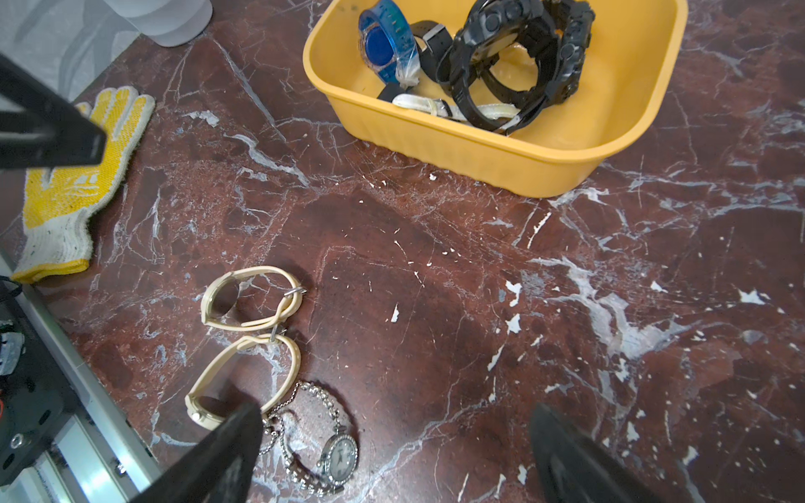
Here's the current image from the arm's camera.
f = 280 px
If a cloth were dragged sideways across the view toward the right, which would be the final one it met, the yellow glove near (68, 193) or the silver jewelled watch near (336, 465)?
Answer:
the silver jewelled watch
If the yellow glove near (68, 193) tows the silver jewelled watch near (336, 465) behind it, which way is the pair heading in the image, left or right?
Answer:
left
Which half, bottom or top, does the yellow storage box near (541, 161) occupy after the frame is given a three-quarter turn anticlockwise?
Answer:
bottom
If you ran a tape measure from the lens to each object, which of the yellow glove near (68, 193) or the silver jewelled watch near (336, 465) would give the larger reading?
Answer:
the yellow glove
